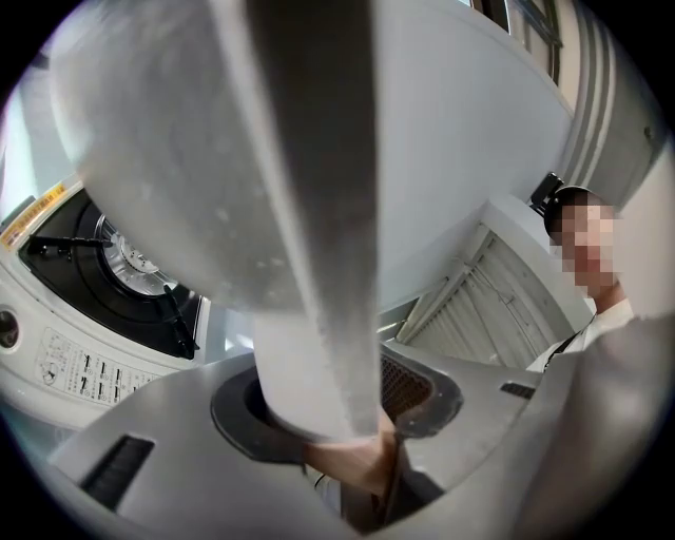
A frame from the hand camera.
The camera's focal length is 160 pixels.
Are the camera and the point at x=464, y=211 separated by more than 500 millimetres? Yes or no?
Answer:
Yes
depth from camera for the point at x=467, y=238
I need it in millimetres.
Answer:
~1276 millimetres
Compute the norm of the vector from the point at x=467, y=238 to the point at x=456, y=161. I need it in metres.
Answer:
~0.925 metres
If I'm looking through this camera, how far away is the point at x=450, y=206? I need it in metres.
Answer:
~0.886 metres
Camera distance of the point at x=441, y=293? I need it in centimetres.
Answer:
~204.1 centimetres
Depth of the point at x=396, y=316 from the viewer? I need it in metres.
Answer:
~2.877 metres
